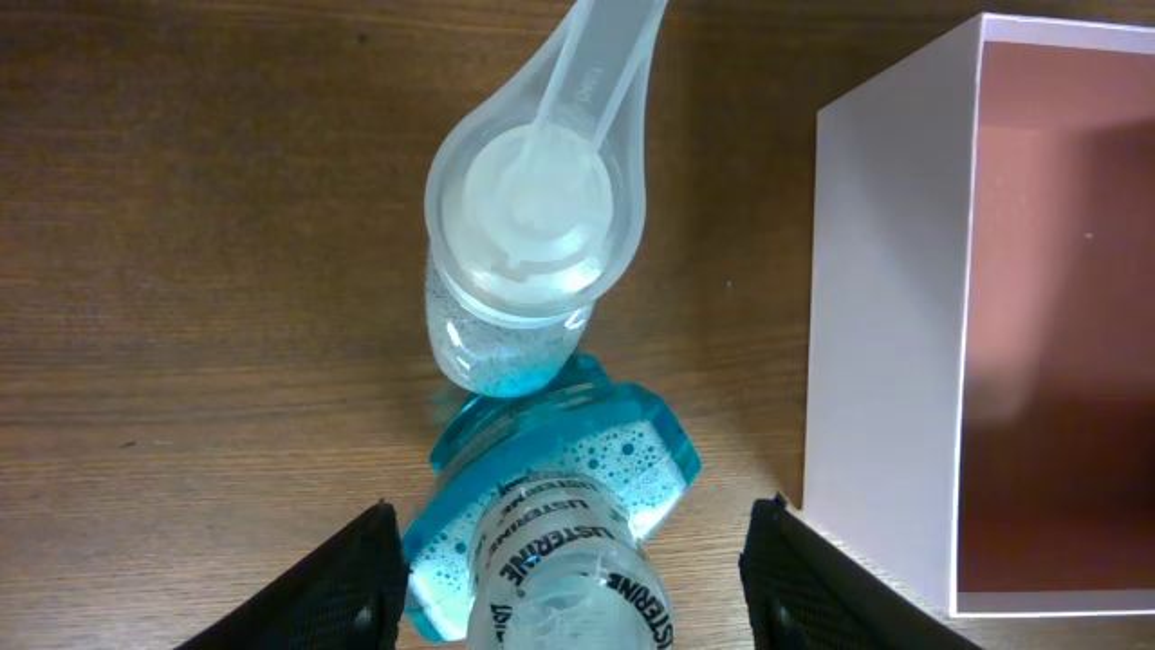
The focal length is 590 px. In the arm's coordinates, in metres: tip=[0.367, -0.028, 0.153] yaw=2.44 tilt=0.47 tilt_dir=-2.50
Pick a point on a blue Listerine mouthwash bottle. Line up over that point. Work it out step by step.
Blue Listerine mouthwash bottle: at (567, 463)
Going straight down, the gripper lands at: (573, 533)
Error right in the image: about 0.002 m
Error up in the image: about 0.006 m
Image right, in the arm's axes = (cos(yaw), sin(yaw)) = (cos(2.44), sin(2.44)) = (-0.764, 0.645)
Image up, in the arm's axes = (-sin(yaw), cos(yaw)) = (-0.645, -0.764)
Move = error right * image right + error up * image up = 0.002 * (-0.764, 0.645) + 0.006 * (-0.645, -0.764) = (-0.005, -0.003) m
Target = tip + move = (0.367, -0.028) + (-0.005, -0.003) = (0.362, -0.031) m
Distance to move = sqrt((-0.005)^2 + (-0.003)^2) = 0.006 m
Lined up to begin with (within 0.02 m)? 0.006 < 0.02, so yes
